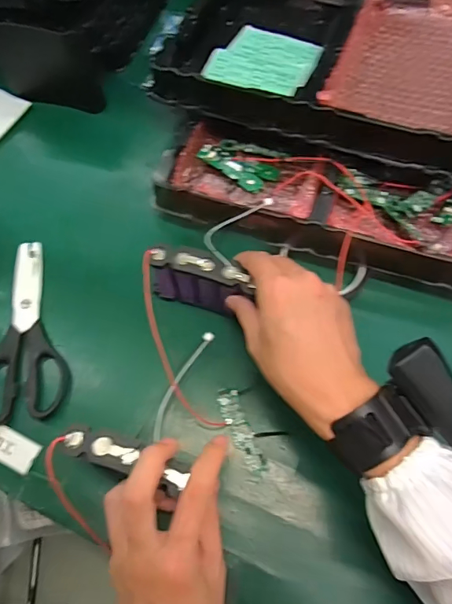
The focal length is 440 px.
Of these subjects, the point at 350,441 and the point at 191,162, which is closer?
the point at 350,441

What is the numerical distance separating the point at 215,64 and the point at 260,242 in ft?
0.729

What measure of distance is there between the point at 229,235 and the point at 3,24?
36.1 centimetres

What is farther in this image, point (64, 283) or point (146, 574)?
point (64, 283)

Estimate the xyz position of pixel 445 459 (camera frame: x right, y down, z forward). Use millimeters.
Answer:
(136, 98, 276)

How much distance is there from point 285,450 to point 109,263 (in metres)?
0.272

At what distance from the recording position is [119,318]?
47.1 cm

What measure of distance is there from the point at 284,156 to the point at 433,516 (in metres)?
0.383

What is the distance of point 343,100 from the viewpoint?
0.470 metres

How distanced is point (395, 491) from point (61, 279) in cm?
37.5

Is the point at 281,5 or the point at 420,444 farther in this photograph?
the point at 281,5

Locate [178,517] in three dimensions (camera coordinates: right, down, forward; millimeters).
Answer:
(-32, 142, 290)

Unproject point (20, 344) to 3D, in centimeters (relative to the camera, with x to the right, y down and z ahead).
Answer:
(-20.4, 4.3, 43.8)

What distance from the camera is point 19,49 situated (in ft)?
1.752

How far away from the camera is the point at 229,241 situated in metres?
0.471

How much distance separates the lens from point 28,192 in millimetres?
533

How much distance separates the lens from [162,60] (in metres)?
0.504

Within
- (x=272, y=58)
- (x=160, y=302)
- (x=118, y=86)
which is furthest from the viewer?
(x=118, y=86)

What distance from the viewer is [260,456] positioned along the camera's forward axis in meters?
0.389

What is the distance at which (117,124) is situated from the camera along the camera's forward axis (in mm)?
571

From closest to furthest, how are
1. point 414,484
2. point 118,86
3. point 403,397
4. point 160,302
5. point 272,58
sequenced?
point 414,484
point 403,397
point 160,302
point 272,58
point 118,86

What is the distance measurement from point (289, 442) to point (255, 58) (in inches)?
16.93

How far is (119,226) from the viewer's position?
20.16 inches
